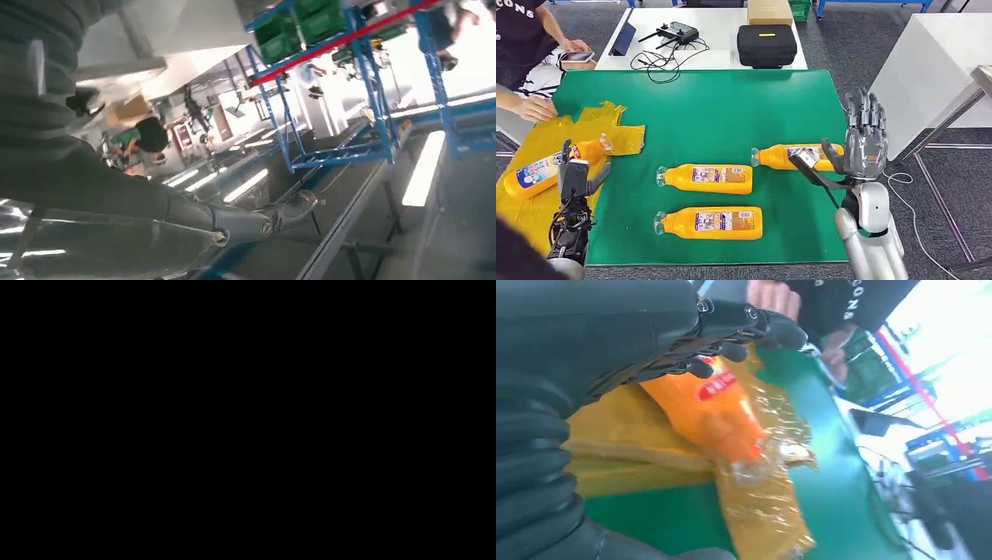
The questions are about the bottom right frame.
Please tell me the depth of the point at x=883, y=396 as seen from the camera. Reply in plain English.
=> It's 199 centimeters away.
